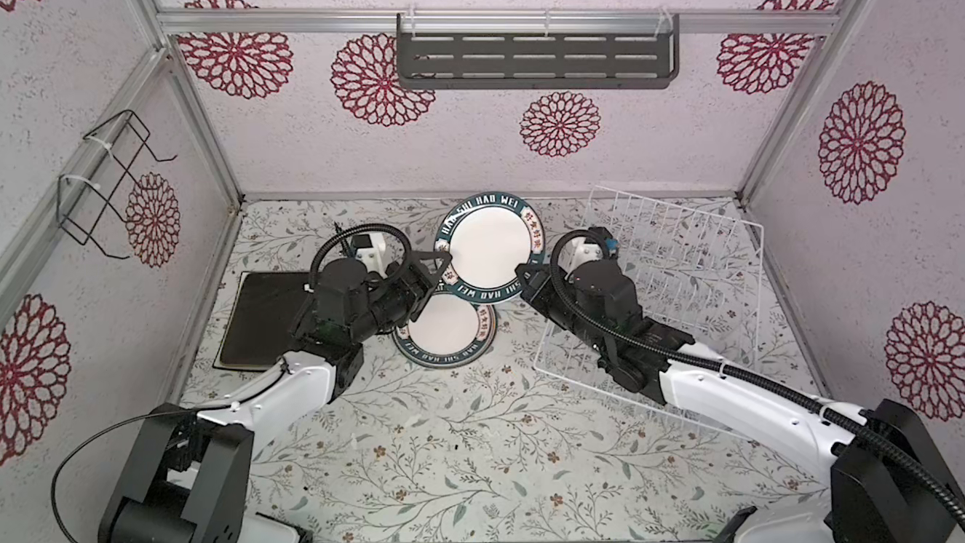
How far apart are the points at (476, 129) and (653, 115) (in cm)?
37.1
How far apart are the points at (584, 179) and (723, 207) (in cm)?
31.4
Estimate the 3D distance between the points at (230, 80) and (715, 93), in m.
0.96
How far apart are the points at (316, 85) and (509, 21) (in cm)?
39.4
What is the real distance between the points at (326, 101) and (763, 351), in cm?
96.1
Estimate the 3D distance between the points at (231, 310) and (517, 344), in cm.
54.4
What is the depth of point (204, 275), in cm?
115.7
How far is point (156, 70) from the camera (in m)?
0.91
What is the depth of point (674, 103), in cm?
110.7
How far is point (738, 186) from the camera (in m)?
1.26
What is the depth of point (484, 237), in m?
0.86
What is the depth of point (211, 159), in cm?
115.7
